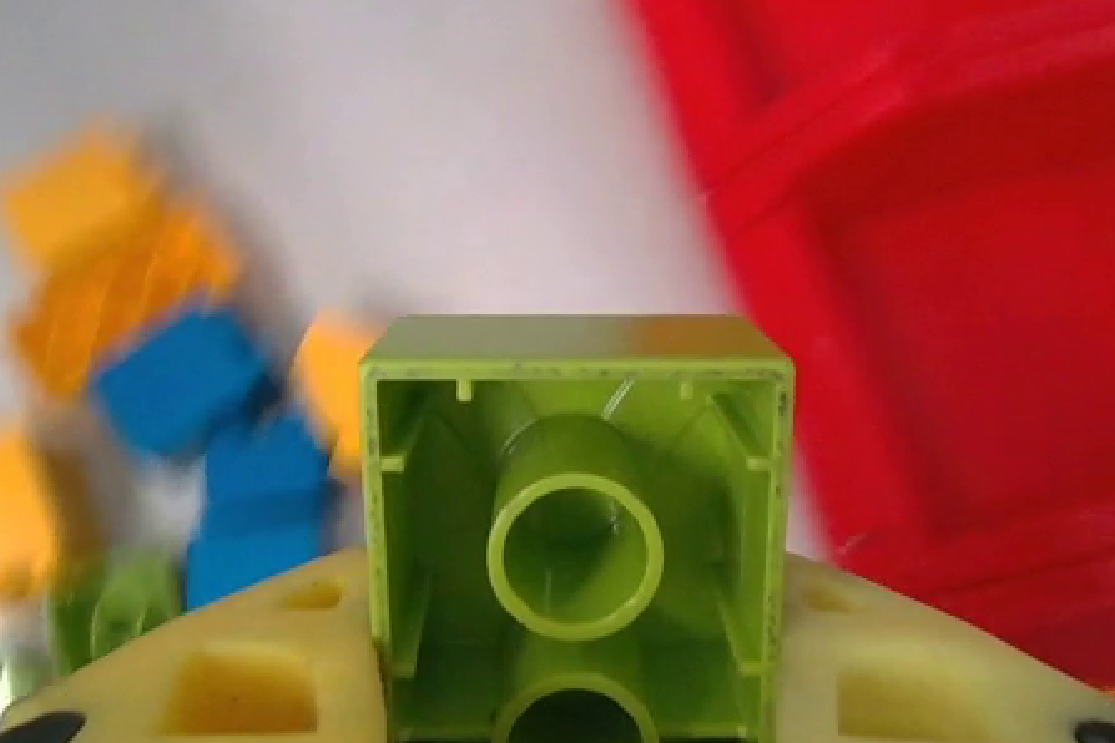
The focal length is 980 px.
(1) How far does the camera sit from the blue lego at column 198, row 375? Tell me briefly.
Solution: Estimated at 26.6 cm.
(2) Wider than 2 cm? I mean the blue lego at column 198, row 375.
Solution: yes
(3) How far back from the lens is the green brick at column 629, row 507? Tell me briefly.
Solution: Roughly 7.0 cm.
